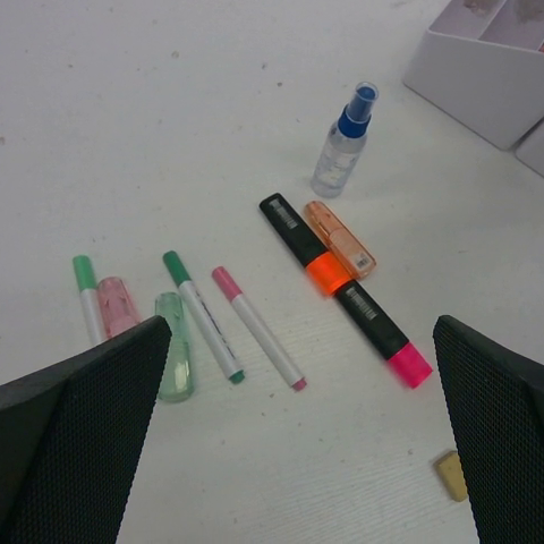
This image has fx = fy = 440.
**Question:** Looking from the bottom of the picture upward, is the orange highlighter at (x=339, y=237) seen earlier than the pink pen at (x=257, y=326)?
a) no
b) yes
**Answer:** a) no

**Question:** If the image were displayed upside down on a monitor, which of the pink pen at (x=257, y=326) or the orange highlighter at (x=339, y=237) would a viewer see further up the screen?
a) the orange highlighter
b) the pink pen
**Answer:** b) the pink pen

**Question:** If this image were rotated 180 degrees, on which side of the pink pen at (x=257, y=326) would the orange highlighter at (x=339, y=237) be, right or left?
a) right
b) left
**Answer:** b) left

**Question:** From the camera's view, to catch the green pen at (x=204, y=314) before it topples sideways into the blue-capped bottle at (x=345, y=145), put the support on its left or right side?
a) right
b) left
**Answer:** a) right

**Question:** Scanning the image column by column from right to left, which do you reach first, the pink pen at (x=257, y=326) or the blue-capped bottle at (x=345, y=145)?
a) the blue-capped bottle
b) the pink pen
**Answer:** a) the blue-capped bottle

